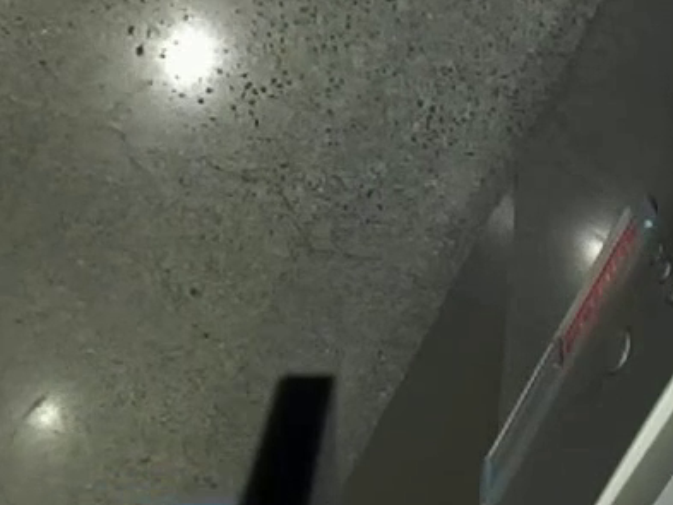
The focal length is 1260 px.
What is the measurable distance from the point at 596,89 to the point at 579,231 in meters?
0.207

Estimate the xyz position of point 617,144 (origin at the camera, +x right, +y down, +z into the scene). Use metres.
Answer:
(0.177, -0.068, 0.783)

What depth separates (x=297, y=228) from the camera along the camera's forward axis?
4.438 feet

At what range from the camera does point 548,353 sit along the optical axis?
647 millimetres

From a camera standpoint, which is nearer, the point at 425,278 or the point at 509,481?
the point at 509,481

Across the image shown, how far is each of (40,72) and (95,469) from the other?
0.483 meters

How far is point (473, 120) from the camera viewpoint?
4.177 feet

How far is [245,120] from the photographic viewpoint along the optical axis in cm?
131.4

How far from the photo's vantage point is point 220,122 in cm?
132.0

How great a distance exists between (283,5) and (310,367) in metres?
0.405

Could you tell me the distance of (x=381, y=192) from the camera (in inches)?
52.00

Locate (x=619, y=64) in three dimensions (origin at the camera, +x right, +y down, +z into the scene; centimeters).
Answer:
(20.8, -13.9, 91.7)

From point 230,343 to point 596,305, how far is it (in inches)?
34.16

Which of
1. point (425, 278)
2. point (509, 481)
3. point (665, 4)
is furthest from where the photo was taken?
point (425, 278)

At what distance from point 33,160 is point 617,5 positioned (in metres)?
0.656

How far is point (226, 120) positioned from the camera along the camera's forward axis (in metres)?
1.317

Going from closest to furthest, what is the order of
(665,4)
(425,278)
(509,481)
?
(509,481)
(665,4)
(425,278)

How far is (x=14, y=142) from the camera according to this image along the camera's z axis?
4.484ft

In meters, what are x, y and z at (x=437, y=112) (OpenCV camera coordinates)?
(0.104, -0.142, 1.276)

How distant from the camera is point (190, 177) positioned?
1350mm

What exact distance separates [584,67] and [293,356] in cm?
52.5

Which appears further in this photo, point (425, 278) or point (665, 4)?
point (425, 278)
